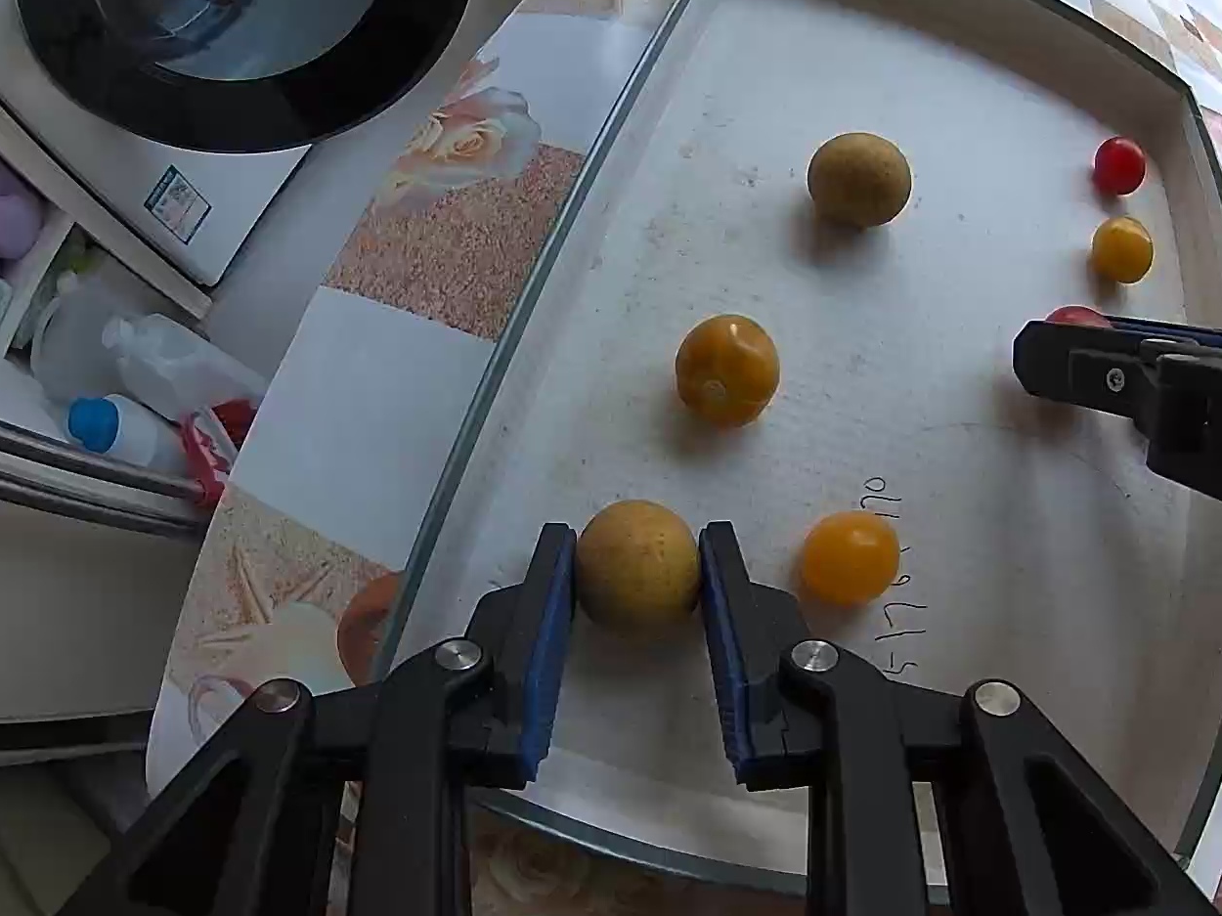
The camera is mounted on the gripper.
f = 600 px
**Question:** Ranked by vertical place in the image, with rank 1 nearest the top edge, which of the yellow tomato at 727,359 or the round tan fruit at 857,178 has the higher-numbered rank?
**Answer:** The yellow tomato.

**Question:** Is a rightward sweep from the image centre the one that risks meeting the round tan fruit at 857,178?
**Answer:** Yes.

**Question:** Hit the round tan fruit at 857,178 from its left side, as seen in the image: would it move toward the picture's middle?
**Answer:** No.

